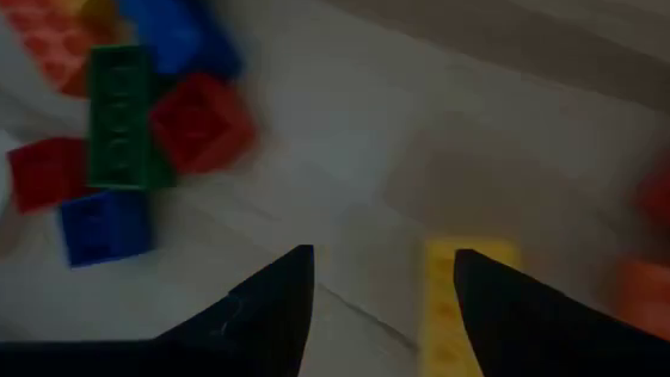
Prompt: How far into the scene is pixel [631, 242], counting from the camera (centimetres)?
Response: It's roughly 13.6 cm from the lens.

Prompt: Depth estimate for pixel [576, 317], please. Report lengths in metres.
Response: About 0.063 m.

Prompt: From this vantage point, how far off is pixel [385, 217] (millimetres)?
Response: Somewhere near 164 mm.

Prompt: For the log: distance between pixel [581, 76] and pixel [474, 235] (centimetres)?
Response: It comes to 7.1 cm.

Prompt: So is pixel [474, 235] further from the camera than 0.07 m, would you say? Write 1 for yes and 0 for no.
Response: 1

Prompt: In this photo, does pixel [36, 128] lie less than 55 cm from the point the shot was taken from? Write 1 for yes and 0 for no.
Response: 1

